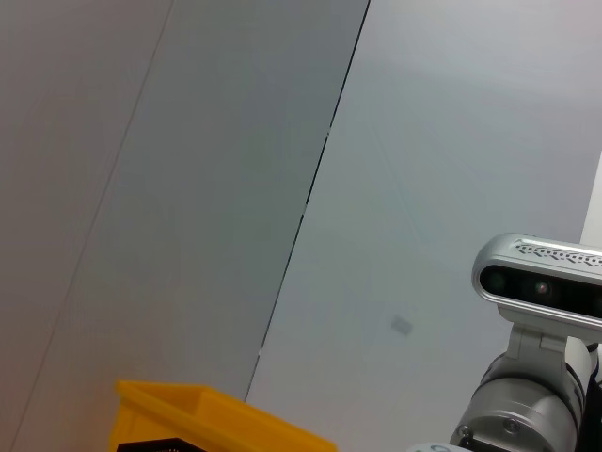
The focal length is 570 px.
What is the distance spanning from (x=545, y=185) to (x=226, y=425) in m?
0.55

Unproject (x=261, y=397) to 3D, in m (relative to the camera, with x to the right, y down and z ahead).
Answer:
(-0.051, 0.259, 0.876)

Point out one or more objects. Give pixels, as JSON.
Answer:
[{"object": "yellow trash can", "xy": [217, 424]}]

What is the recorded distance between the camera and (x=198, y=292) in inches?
28.01

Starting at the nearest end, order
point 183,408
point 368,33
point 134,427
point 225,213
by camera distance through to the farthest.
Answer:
1. point 134,427
2. point 183,408
3. point 225,213
4. point 368,33

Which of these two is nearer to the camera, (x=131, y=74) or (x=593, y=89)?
(x=131, y=74)

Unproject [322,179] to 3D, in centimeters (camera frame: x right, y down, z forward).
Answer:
(4.5, -7.9, 92.3)

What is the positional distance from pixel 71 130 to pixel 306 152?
0.43m

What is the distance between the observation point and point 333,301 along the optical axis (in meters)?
0.88

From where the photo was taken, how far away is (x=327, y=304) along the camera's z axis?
87.8cm

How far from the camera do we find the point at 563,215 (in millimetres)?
807

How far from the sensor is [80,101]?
1.672 ft

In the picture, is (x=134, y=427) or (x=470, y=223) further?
(x=470, y=223)

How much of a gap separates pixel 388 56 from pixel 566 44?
0.26 metres

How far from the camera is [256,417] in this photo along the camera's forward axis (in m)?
0.63

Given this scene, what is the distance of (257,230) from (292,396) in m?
0.26

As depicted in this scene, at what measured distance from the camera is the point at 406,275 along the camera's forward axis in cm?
85.2

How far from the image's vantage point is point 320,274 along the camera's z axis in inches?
35.10
